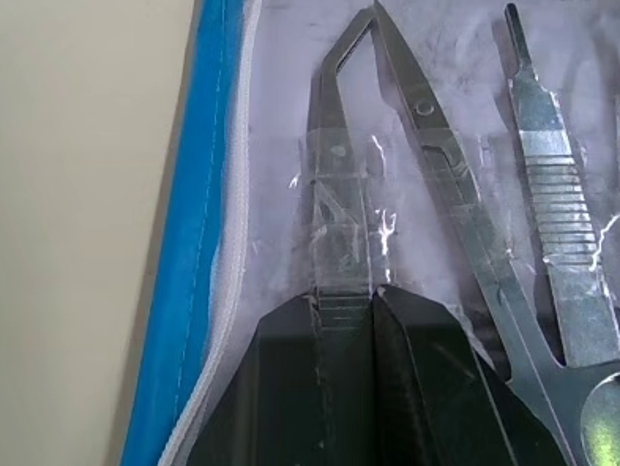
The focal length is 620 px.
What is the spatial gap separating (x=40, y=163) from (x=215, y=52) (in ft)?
0.147

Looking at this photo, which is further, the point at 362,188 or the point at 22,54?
the point at 22,54

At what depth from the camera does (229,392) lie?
0.233ft

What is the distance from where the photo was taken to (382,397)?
76mm

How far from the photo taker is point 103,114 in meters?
0.136

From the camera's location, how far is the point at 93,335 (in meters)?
0.110

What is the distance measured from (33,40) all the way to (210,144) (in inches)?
2.45

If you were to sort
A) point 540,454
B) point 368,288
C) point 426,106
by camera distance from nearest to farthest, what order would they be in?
1. point 540,454
2. point 368,288
3. point 426,106

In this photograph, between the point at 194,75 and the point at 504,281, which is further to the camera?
the point at 194,75

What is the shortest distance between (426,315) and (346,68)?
0.064 meters

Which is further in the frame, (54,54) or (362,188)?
(54,54)

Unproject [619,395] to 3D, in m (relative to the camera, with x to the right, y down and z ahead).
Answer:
(0.047, 0.025, 0.095)

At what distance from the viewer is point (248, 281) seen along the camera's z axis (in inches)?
4.14

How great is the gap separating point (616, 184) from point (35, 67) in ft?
0.420

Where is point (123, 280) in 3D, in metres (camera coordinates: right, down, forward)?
(-0.035, 0.009, 0.114)

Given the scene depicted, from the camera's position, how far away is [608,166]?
0.113m

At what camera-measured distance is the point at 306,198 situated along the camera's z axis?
111 mm

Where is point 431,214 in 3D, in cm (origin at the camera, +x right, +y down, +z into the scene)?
(2.1, -0.3, 10.9)

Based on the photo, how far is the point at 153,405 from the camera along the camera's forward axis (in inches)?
3.96

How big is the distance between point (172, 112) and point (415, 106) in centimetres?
5.1

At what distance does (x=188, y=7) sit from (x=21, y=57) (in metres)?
0.042

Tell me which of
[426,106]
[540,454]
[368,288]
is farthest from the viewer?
[426,106]

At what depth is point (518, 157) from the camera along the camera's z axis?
11.6 cm
